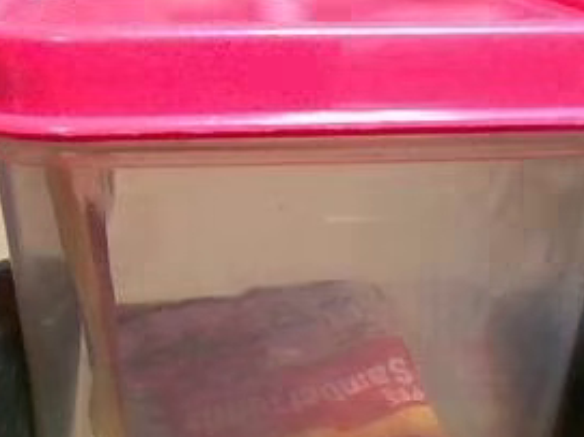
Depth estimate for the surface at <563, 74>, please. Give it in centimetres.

approximately 6.7 cm

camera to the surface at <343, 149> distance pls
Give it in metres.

approximately 0.068 m

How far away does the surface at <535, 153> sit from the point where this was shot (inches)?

approximately 2.8 in

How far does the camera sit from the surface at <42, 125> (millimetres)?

approximately 62 mm

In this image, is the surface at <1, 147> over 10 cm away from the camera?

no

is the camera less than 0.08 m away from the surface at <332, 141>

yes

